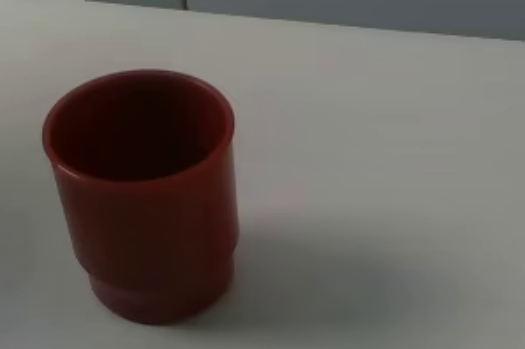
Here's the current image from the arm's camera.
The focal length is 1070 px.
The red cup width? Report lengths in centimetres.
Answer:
6.8cm
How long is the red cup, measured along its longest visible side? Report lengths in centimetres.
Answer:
10.3cm
